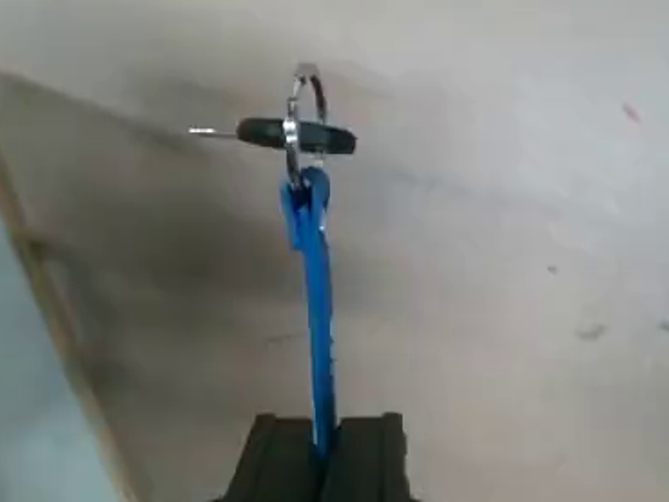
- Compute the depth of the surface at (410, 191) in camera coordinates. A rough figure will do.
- The surface at (410, 191) appears at a camera distance of 32cm.
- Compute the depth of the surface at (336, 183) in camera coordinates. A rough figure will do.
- The surface at (336, 183) appears at a camera distance of 32cm.
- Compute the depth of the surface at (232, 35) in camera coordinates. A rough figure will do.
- The surface at (232, 35) appears at a camera distance of 31cm.
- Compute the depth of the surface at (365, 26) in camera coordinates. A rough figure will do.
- The surface at (365, 26) appears at a camera distance of 31cm.
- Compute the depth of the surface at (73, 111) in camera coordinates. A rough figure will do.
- The surface at (73, 111) appears at a camera distance of 32cm.
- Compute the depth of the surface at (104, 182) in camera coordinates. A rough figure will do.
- The surface at (104, 182) appears at a camera distance of 33cm.
